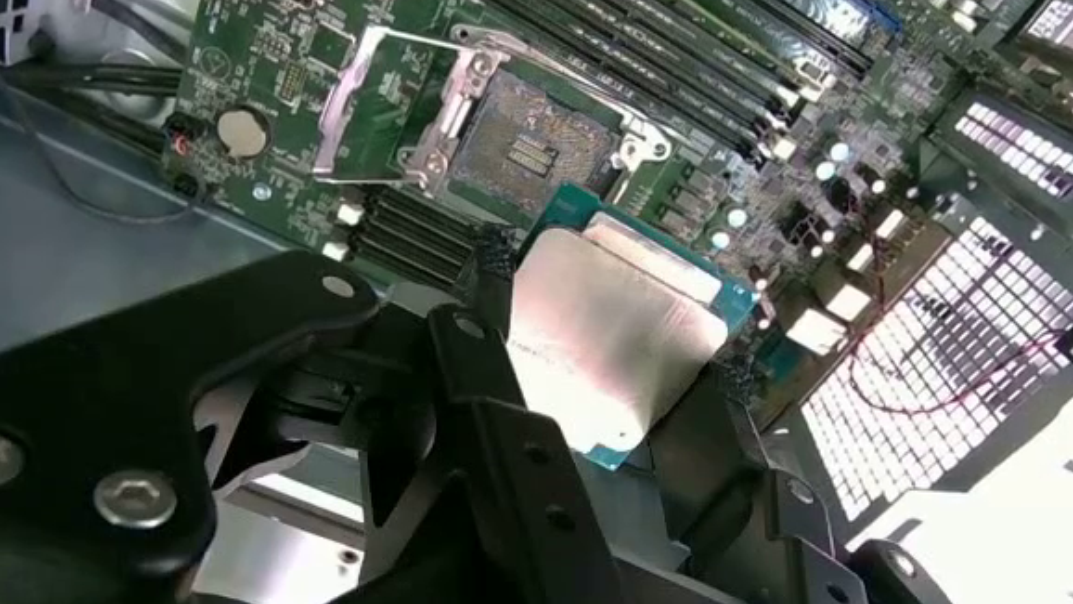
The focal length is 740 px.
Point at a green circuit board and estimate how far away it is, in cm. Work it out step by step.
Pixel: (765, 54)
Edges: (177, 112), (938, 112)
Span in the image = 938 - 177 = 761 px
Real span: about 32.1 cm
Distance = focal length * real span / span in the image = 740 * 32.1 / 761 = 31.2 cm
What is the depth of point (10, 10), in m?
0.284
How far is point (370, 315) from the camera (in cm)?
10.4
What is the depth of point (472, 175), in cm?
32.1
